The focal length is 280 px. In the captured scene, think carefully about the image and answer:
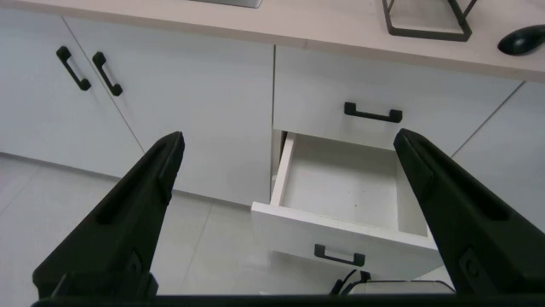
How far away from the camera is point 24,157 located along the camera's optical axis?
1.185 m

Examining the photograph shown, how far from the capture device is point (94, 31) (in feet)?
1.688

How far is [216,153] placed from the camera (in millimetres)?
755

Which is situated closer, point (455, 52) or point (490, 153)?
point (455, 52)

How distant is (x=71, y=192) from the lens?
1087 mm

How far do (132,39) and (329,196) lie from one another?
0.569 meters

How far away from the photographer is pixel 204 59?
1.670ft

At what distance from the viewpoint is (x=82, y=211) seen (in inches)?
41.13

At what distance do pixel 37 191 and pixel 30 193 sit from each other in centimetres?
2.9

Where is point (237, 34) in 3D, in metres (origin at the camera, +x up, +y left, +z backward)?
(0.189, 0.056, -0.430)

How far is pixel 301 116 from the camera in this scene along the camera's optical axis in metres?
0.569

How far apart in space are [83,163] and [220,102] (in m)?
0.755

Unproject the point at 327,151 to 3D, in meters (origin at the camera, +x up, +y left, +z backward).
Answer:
(0.011, -0.159, -0.805)

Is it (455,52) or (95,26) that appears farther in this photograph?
(95,26)

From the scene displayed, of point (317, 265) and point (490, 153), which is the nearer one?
point (490, 153)

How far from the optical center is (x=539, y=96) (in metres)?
0.412

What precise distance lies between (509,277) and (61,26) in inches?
28.05

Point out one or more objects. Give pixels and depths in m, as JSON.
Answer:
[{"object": "open drawer", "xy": [341, 192], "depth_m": 0.731}]
